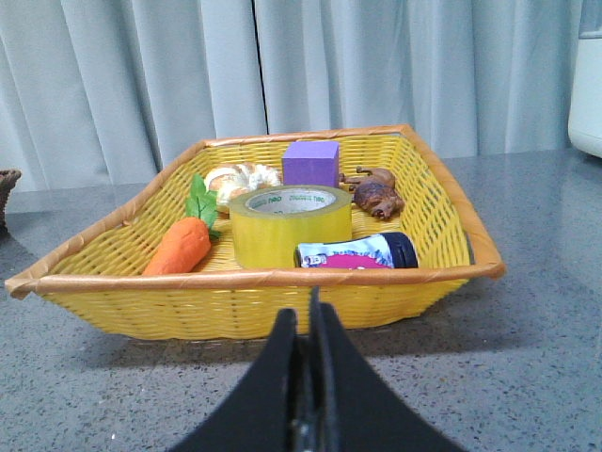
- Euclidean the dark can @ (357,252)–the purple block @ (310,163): 0.222 metres
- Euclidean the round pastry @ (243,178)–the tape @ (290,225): 0.187 metres
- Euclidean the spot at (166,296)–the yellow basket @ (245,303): 0.046 metres
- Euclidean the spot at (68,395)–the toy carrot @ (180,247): 0.144 metres
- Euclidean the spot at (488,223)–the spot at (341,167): 0.203 metres
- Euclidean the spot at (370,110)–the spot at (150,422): 0.598 metres
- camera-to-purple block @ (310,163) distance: 0.511 metres
